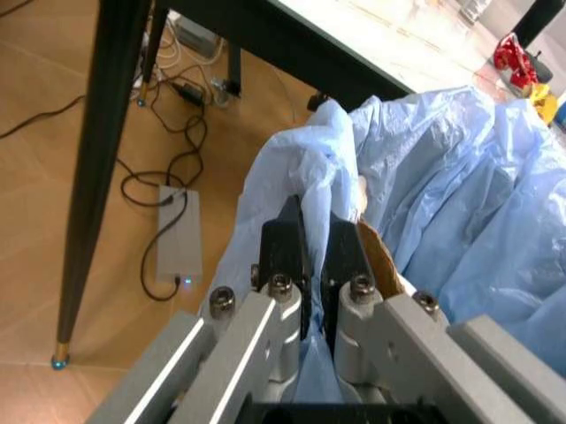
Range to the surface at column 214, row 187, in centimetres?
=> 112.5cm
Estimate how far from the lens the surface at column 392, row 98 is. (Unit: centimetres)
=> 28.7cm
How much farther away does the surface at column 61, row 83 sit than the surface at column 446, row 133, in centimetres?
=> 81.8cm
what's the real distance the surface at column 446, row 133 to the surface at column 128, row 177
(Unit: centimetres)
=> 100.1cm
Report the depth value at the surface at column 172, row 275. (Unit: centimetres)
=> 84.9cm
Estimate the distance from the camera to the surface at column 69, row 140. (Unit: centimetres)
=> 91.7cm
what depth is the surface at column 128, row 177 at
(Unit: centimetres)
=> 95.8cm
